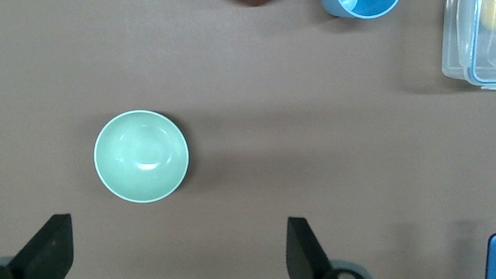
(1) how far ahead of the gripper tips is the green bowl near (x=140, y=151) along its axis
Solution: 40.3 centimeters
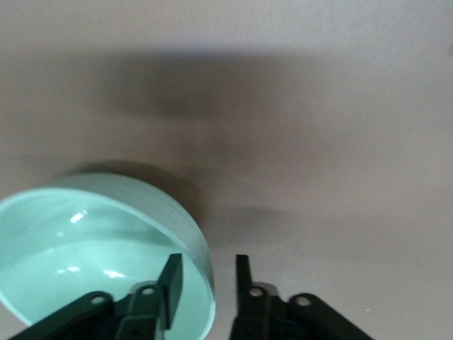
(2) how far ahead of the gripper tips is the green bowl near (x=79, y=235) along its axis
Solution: 3.0 centimeters
